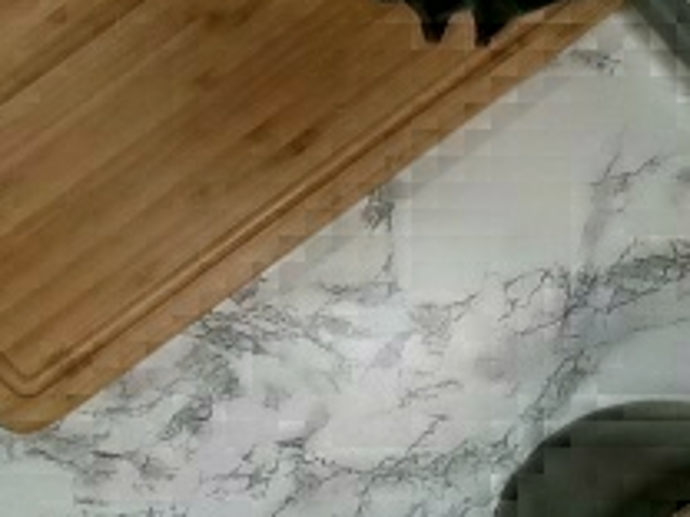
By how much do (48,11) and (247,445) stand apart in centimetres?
22.5

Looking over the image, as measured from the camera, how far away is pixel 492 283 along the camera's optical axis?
1.604 ft

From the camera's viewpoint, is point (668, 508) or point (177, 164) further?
point (177, 164)

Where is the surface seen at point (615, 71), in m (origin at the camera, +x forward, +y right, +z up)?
(0.493, 0.128, 0.089)

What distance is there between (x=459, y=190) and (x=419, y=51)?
69 mm

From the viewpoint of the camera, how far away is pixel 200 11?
0.472 metres

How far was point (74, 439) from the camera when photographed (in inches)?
18.93

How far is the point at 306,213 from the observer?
47.0 centimetres

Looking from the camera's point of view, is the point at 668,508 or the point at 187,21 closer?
the point at 668,508

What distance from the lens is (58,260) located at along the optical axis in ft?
1.533

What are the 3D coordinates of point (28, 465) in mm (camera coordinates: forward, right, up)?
(479, -149, -97)

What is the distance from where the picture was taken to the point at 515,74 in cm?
47.3

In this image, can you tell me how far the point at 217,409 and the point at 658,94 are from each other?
25.6 cm

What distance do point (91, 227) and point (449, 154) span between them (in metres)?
0.173

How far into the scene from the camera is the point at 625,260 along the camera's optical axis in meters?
0.490

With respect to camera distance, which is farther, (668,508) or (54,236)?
(54,236)

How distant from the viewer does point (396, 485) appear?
1.591 feet

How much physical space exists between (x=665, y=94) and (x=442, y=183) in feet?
0.371

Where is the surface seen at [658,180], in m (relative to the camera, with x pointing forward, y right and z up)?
(0.491, 0.147, 0.037)

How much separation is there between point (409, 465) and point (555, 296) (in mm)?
104

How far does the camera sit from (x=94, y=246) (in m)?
0.468
